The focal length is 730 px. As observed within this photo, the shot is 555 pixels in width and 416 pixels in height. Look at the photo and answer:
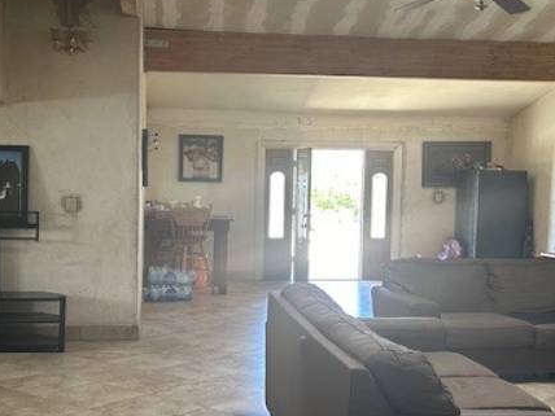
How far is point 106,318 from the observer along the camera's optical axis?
239 inches

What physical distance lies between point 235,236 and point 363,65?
3558 mm

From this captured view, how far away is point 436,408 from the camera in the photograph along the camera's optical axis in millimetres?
2439

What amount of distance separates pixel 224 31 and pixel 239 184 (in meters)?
3.24

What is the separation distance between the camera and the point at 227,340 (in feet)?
20.5

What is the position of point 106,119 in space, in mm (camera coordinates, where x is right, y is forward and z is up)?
(-1414, 6033, 730)

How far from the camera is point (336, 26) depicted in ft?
24.2

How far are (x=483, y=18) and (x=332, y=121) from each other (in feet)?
11.4

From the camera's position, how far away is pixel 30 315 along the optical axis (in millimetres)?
5866

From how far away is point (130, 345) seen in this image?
594 cm

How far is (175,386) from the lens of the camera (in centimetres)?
474

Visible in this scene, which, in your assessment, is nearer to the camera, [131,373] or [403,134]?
[131,373]

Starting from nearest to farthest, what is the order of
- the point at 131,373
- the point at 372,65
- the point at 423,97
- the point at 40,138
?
the point at 131,373, the point at 40,138, the point at 372,65, the point at 423,97

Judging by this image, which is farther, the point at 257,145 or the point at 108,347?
the point at 257,145

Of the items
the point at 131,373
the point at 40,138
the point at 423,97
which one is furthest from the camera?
the point at 423,97

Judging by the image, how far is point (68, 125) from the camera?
5.98 m

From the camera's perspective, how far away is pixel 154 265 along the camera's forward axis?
29.8ft

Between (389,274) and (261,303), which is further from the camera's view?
(261,303)

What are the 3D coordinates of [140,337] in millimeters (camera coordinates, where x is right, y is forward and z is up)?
(-1179, 6237, -1117)

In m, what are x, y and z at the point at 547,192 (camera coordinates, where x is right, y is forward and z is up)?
(3.64, 9.88, 0.21)

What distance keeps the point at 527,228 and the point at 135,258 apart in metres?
6.19

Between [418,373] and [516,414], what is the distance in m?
0.39

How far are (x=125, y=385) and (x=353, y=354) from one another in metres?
2.56
